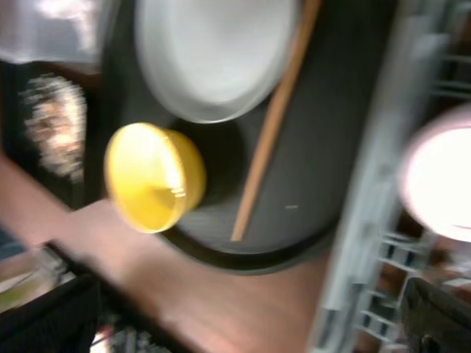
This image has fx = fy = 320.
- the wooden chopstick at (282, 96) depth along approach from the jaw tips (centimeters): 21.7
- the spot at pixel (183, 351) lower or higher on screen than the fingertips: lower
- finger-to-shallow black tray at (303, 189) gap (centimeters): 20.6
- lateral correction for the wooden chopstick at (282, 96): right
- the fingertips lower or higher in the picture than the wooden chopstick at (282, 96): lower
